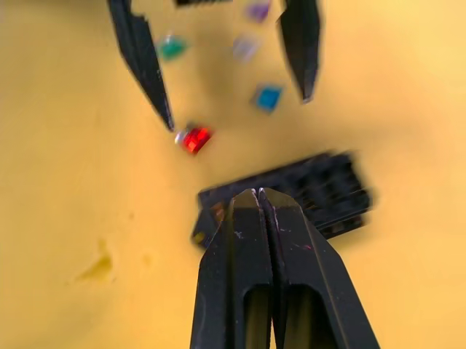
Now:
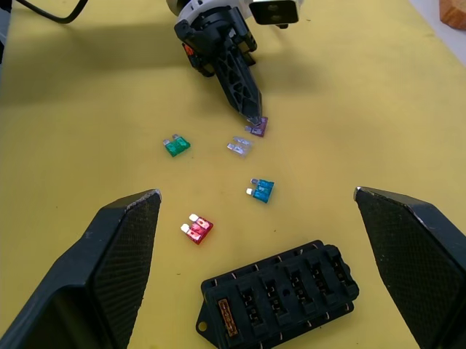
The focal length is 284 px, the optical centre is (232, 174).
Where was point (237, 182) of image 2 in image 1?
[239, 89]
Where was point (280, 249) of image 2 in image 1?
[286, 161]
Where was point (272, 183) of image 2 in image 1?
[278, 92]
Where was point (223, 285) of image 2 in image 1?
[219, 192]
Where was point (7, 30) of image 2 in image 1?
out of view
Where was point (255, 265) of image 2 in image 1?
[256, 175]
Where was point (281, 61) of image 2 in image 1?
out of view
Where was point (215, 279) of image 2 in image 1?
[210, 191]
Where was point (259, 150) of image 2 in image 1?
[264, 56]
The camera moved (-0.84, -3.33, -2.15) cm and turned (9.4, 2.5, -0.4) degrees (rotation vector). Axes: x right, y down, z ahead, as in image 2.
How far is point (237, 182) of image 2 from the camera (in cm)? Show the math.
In image 1: (239, 89)
Lens distortion: small
With the camera's turn undone = (239, 89) rotated by (-9.4, -2.5, 0.4) degrees = (227, 138)
Parallax in y = 138 - 182 = -44 px
Pixels from centre = 138 - 174 = -36 px
Depth = (focal length * move down - pixels from centre * move ahead) / parallax = (284 * (-3.33) - (-36) * (-2.15)) / (-44) = (-945.72 - 77.4) / (-44) = -1023.12 / (-44) = 23.3 cm
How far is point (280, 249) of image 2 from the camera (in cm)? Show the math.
In image 1: (286, 161)
Lens distortion: small
With the camera's turn undone = (286, 161) rotated by (-9.4, -2.5, 0.4) degrees = (273, 208)
Parallax in y = 208 - 249 = -41 px
Pixels from centre = 208 - 174 = 34 px
Depth = (focal length * move down - pixels from centre * move ahead) / parallax = (284 * (-3.33) - 34 * (-2.15)) / (-41) = (-945.72 - (-73.1)) / (-41) = -872.62 / (-41) = 21.3 cm
